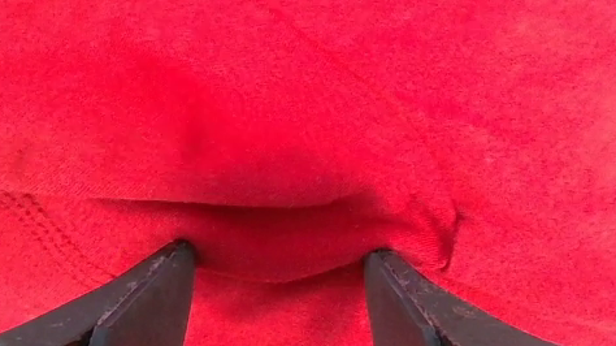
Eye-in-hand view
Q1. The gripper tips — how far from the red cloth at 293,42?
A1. Around 58 mm.

